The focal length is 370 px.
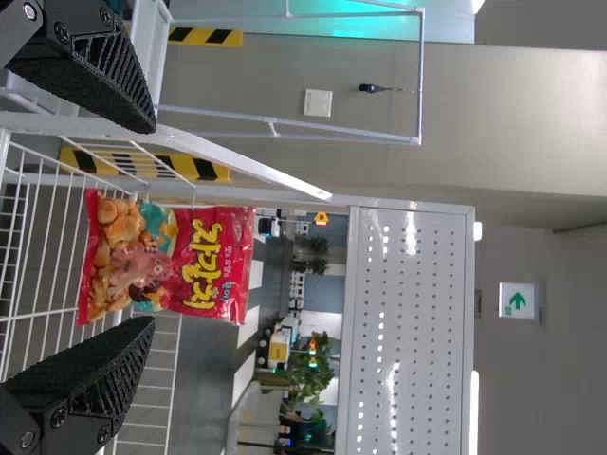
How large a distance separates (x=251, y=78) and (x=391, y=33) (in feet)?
2.201

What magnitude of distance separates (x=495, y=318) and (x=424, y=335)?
220.6 cm

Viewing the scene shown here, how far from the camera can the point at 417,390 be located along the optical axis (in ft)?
1.764

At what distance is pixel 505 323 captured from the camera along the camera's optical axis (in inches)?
94.87

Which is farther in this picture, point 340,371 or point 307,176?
point 307,176

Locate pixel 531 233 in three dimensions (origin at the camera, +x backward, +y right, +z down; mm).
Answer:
(-2397, 1483, 63)

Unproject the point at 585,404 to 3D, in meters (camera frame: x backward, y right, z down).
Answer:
(-2.010, 1.540, 0.984)

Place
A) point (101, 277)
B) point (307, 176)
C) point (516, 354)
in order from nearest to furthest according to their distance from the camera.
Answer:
point (101, 277), point (307, 176), point (516, 354)

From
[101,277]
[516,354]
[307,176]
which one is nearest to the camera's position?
[101,277]

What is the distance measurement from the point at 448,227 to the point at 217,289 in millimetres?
354

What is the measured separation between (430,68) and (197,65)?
41.98 inches

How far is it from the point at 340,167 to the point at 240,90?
0.580m

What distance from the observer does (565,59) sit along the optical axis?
165.1cm

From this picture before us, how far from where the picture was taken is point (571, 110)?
1609 millimetres

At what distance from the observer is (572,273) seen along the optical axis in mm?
2152

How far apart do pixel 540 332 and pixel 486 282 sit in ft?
1.516

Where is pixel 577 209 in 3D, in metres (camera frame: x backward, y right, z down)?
(-1.734, 1.290, -0.070)

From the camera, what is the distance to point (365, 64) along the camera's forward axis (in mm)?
1684

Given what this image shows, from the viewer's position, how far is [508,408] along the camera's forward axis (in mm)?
2386

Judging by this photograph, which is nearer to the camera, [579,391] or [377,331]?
[377,331]

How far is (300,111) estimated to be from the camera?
1.670m

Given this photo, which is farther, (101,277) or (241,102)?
(241,102)

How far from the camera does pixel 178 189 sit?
1.889 ft
